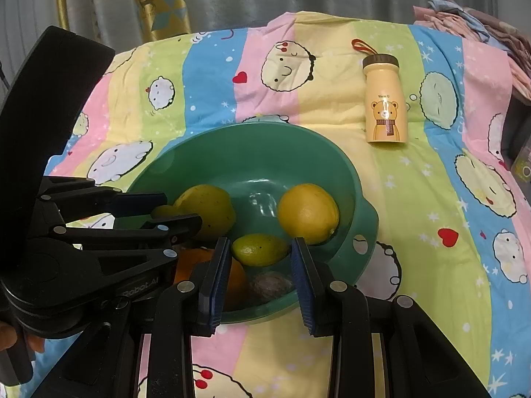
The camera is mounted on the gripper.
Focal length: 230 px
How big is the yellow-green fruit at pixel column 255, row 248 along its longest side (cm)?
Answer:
Roughly 2.9 cm.
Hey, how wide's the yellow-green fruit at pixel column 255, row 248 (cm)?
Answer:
Roughly 1.7 cm.
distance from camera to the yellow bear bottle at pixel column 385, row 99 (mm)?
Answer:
It's 273 mm away.
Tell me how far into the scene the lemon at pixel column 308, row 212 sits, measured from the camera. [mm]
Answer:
Estimated at 184 mm.
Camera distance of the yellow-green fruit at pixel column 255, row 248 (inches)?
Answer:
Approximately 4.4 in.
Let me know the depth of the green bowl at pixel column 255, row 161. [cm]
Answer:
Estimated at 26.0 cm.
